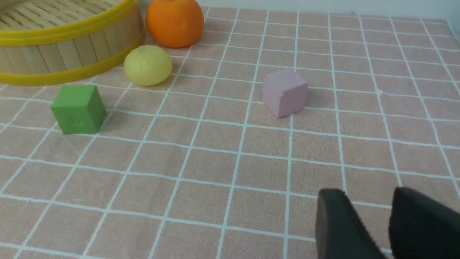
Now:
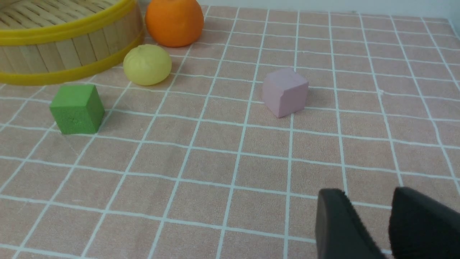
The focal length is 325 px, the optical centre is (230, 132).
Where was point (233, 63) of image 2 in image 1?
[233, 64]
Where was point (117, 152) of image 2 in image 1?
[118, 152]
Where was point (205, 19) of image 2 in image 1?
[205, 20]
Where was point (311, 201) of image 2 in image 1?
[311, 201]
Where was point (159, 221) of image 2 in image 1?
[159, 220]
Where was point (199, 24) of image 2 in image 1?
[200, 25]
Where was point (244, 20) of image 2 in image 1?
[244, 21]
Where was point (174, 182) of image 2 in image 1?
[174, 181]
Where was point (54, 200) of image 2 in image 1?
[56, 200]
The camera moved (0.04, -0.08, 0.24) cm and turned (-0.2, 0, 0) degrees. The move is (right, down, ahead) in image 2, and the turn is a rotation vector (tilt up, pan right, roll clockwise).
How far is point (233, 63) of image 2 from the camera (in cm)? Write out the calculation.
Same point in image 1: (233, 64)
Lens distortion: small
Without the rotation = (233, 64) rotated by (0.2, 0, 0) degrees = (233, 63)
Shift in x = 233 - 233 = 0 px, too small to triangulate
Depth by eye ~ 43.4 cm
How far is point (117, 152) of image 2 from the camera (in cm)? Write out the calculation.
Same point in image 1: (118, 152)
Lens distortion: small
Without the rotation = (118, 152) rotated by (0.2, 0, 0) degrees = (118, 151)
Shift in x = 118 - 117 = 1 px, too small to triangulate
Depth by eye ~ 31.9 cm
